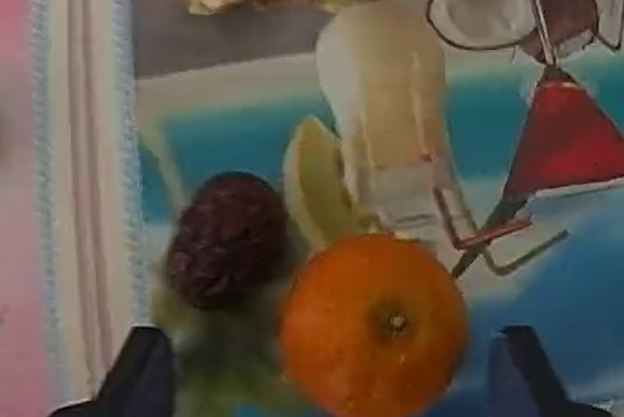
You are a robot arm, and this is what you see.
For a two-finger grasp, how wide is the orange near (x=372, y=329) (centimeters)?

3.1 cm or so.

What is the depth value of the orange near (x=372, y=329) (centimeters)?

11.0 cm.

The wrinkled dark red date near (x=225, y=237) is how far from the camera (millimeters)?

The camera is 127 mm from the wrinkled dark red date near (x=225, y=237).

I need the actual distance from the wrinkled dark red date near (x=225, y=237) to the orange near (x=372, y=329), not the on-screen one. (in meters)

They're about 0.033 m apart.

